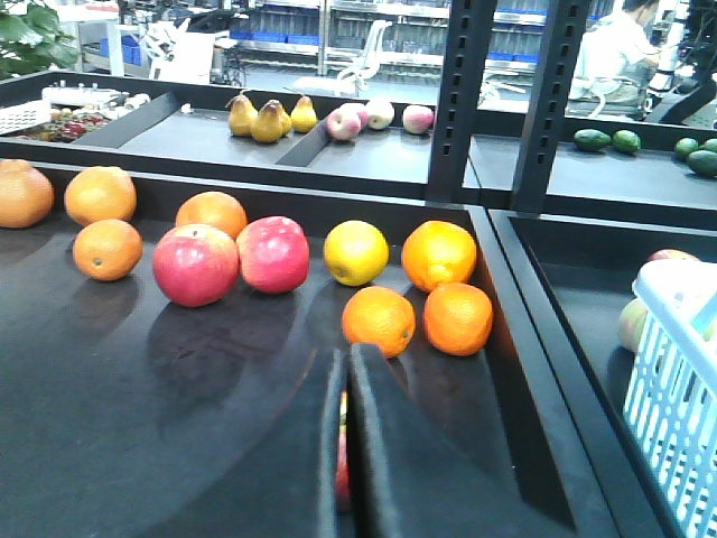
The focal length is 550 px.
Hey, how would you shift the apple at pixel column 195, row 258 so it ends up where the basket at pixel column 670, row 400 is? Use the camera's left/right, up/down and forward/back. In cm, please. Use signs: + is left and up and forward. Return JSON. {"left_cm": -40.6, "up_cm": -10.1, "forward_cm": -19.2}
Compared with the apple, is the leafy green plant down or up in the picture? Return JSON. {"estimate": "up"}
I need to know whether the lemon is narrow enough for fingers that open to 20 centimeters. Is it? Return JSON. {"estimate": true}
which direction does the basket at pixel column 670, row 400 need to be dragged to reach the leafy green plant, right or left? Return JSON. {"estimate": "left"}
For grasp planning: is the width of the apple less than 7 centimeters? Return JSON. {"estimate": false}
If the basket at pixel column 670, row 400 stays put, which way does the lemon go to reach it, right or left? Return JSON. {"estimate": "right"}
Measured from the camera, is the leafy green plant farther or closer than the lemon? Return JSON. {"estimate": "farther"}
